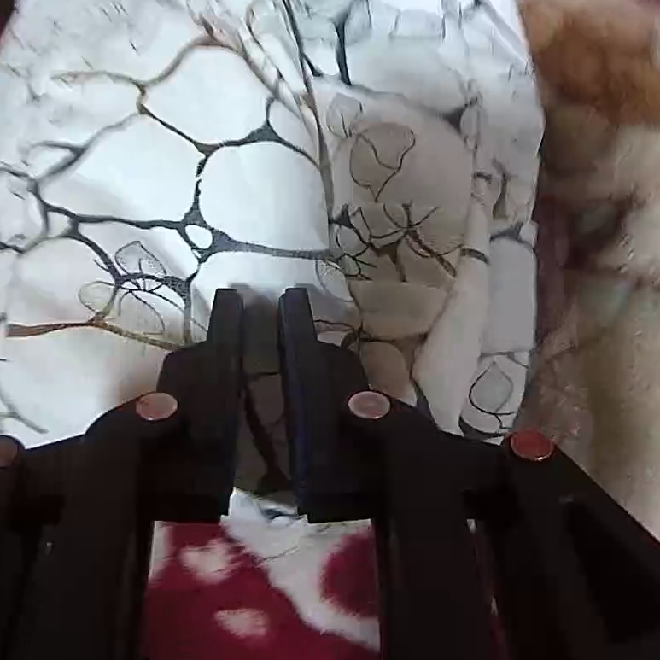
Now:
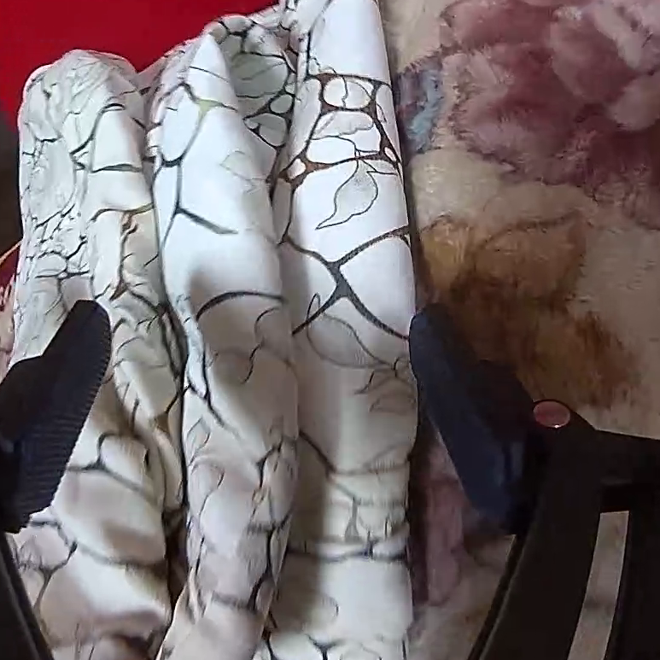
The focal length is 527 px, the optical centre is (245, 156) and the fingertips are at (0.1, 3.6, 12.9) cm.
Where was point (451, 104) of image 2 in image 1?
out of view
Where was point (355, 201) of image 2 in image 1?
out of view
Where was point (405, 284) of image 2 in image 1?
[517, 24]
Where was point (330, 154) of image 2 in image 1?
out of view
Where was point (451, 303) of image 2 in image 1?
[550, 53]
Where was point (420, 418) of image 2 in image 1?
[545, 117]
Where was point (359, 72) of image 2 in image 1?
out of view
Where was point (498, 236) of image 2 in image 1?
[590, 10]
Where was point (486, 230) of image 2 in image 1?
[579, 5]
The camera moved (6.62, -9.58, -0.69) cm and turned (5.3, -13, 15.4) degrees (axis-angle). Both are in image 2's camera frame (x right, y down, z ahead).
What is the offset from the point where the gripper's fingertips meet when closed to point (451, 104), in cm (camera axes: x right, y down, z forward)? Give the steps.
Match in image 1: out of view, so can't triangulate
Estimated depth ~ 17.1 cm
Right of the camera ~ 7.1 cm
Down from the camera ~ -1.8 cm
From the fingertips = (right, down, depth) - fingertips = (7.1, -1.8, 17.1) - (0.1, 3.6, 12.9) = (7.0, -5.4, 4.2) cm
Between the fingers? no
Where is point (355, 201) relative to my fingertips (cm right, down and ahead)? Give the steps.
Match in image 1: out of view, so can't triangulate
Estimated depth ~ 15.4 cm
Right of the camera = (x - centre x) * depth / focal length = (355 - 245) * 15.4 / 527 = 3.2 cm
Down from the camera = (y - centre y) * depth / focal length = (201 - 156) * 15.4 / 527 = 1.3 cm
From the fingertips = (right, down, depth) - fingertips = (3.2, 1.3, 15.4) - (0.1, 3.6, 12.9) = (3.1, -2.3, 2.5) cm
Between the fingers? no
